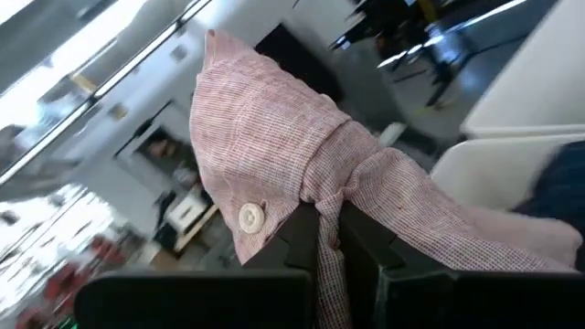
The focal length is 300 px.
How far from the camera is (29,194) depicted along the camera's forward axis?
3.31 meters

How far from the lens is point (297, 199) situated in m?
0.10

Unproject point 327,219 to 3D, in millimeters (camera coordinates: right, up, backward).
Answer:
(10, -15, -89)

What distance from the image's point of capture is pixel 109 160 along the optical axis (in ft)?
11.41

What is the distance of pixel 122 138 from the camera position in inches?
137.69

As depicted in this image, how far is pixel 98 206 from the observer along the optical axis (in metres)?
3.44

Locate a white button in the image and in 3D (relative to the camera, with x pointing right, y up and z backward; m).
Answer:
(249,217), at (-0.017, -0.017, -0.106)

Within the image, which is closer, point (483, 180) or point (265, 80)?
point (265, 80)

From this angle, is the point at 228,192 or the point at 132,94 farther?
the point at 132,94

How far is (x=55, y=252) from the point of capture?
334.2cm

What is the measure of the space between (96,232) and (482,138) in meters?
4.03

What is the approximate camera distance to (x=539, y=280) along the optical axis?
0.115ft

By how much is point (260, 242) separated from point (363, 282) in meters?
0.04

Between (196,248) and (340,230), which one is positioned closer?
(340,230)

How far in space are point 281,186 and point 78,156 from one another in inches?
163.54

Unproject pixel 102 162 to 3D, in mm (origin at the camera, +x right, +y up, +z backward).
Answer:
(-2274, 76, -3463)

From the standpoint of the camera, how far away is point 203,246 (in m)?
2.69

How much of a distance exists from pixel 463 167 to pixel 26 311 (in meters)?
4.54
